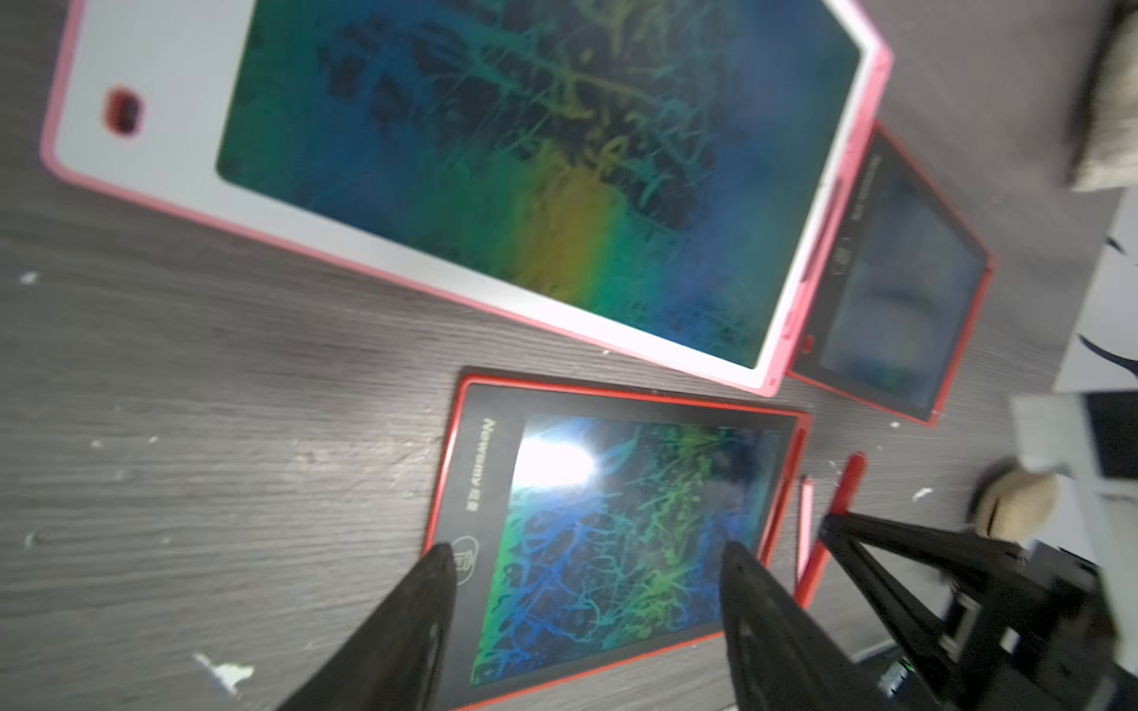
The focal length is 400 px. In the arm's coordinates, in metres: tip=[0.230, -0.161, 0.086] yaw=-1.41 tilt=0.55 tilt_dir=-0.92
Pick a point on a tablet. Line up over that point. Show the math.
Tablet: at (598, 492)
Where the gripper would land: (489, 448)
Gap right in the image: about 0.049 m
Gap up in the image: about -0.032 m
Image right, in the arm's axes = (cos(yaw), sin(yaw)) = (cos(-1.41), sin(-1.41)) = (0.160, -0.987)
Image up, in the arm's axes = (-sin(yaw), cos(yaw)) = (0.987, 0.160)
Move = gap right * image right + gap up * image up = 0.049 * (0.160, -0.987) + (-0.032) * (0.987, 0.160) = (-0.024, -0.053) m
Goal = tip + move = (0.230, -0.161) + (-0.024, -0.053) = (0.206, -0.214) m
Length of the move = sqrt((-0.024)^2 + (-0.053)^2) = 0.058 m
Already lined up (within 0.02 m)? 0.058 >= 0.02, so no
